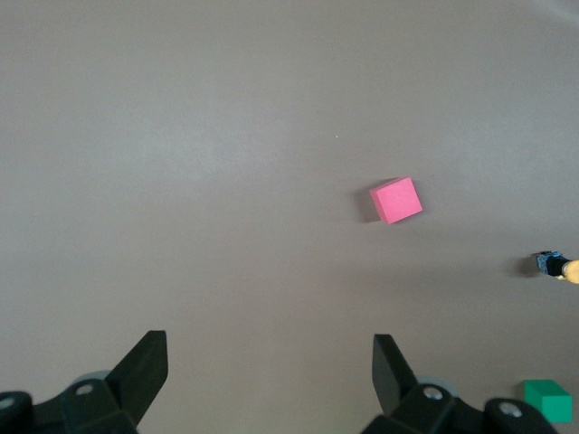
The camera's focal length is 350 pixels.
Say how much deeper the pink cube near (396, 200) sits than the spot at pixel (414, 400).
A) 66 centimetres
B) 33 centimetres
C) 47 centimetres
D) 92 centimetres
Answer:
C
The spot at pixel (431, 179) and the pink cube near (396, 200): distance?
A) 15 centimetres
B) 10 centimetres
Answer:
B
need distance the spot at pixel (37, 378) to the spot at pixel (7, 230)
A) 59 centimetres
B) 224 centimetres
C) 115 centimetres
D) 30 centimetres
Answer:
D
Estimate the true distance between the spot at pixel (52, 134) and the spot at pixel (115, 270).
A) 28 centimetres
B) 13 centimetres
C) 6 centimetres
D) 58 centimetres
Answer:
A
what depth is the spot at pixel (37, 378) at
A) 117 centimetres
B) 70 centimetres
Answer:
B
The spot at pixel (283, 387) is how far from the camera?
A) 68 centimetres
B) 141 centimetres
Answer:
A
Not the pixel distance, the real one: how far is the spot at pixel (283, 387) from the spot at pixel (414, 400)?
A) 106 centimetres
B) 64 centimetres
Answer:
B
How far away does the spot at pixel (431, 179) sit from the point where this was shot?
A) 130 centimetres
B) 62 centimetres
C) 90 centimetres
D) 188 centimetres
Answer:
B
